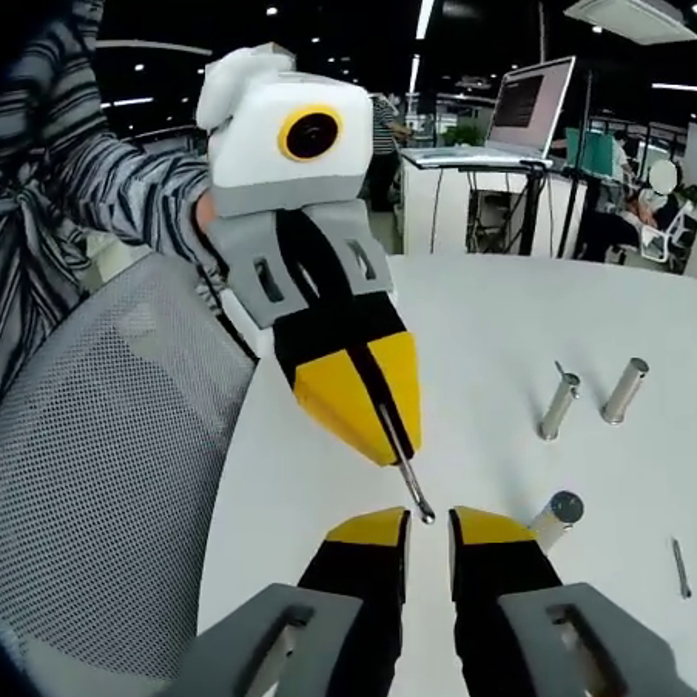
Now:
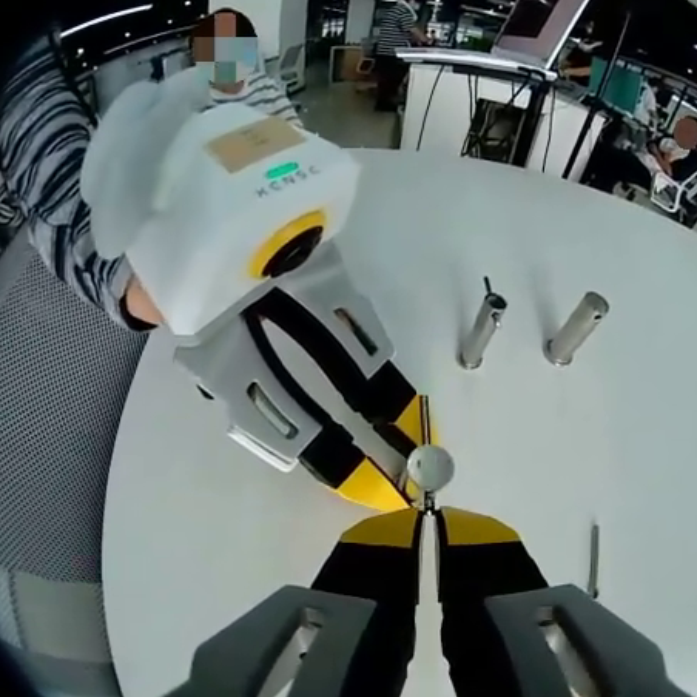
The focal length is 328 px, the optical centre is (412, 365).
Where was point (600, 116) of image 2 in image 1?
[582, 185]
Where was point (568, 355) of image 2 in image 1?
[620, 414]
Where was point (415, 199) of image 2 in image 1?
[460, 301]
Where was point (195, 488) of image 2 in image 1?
hidden
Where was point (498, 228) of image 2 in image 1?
[536, 318]
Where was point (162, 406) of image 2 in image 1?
[262, 504]
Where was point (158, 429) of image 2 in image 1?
[261, 527]
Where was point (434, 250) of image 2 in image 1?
[491, 345]
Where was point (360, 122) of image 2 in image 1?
hidden
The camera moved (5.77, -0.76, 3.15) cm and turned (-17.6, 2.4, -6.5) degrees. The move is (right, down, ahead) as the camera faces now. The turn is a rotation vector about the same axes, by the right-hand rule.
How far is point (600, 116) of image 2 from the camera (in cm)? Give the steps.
Match in image 1: (582, 185)
Lens distortion: too large to triangulate
Estimated depth ≈ 122.3 cm
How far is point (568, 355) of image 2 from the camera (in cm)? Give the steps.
Match in image 1: (620, 414)
Lens distortion: too large to triangulate
Estimated depth ≈ 23.2 cm
